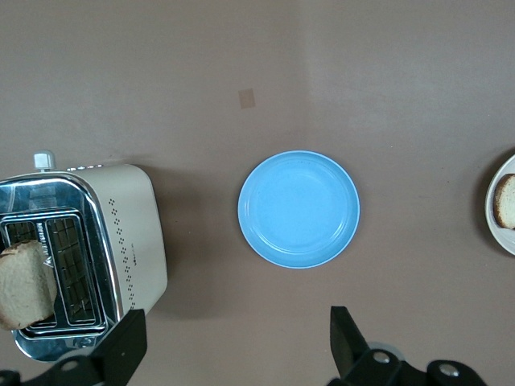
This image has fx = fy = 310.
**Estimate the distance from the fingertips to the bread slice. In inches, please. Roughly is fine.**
Distance is 14 inches.

